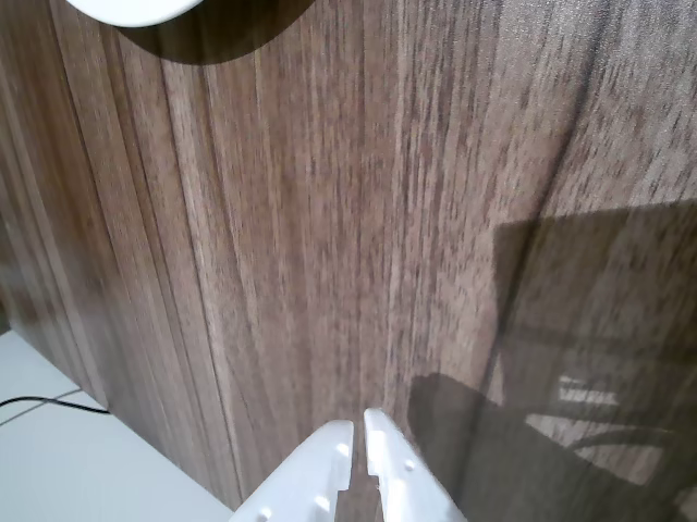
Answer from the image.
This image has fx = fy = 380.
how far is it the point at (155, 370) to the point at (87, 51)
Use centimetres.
about 20.2 centimetres
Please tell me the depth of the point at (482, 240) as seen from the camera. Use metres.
about 0.105 metres
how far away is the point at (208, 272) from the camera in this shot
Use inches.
about 7.5 inches
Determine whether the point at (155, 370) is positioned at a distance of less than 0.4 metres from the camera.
yes
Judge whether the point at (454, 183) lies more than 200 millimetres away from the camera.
no
